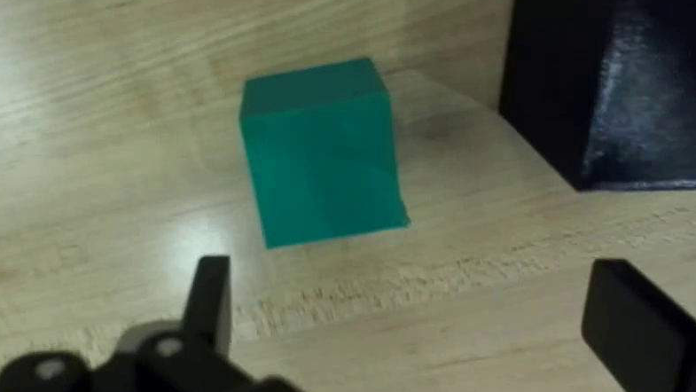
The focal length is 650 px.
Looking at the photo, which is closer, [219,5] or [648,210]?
[219,5]

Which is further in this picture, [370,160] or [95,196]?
[95,196]

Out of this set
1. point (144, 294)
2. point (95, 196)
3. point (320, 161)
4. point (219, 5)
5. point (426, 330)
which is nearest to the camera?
point (320, 161)

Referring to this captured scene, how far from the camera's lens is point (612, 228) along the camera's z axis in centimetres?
26.8

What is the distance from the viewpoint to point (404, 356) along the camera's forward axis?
0.288 m

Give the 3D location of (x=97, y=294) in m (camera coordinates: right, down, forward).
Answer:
(-0.103, 0.041, 0.259)

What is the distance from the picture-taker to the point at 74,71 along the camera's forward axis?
0.719 ft

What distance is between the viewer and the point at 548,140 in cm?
19.6

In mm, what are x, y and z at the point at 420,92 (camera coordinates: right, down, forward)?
(25, -37, 236)

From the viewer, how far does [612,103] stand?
16.7cm

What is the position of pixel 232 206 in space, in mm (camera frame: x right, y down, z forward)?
(-45, 4, 248)

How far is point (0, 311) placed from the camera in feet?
0.848

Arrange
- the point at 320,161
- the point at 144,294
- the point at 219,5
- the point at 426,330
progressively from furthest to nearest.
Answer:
the point at 426,330, the point at 144,294, the point at 219,5, the point at 320,161

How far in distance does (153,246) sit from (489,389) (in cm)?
16.4

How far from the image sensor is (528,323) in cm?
28.5

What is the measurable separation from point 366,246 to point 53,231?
0.405ft

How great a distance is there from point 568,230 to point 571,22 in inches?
4.26

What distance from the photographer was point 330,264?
0.264m

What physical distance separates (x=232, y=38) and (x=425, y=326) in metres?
0.145

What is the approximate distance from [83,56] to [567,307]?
21.6 centimetres

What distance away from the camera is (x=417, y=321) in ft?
0.918

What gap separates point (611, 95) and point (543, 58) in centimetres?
3.8
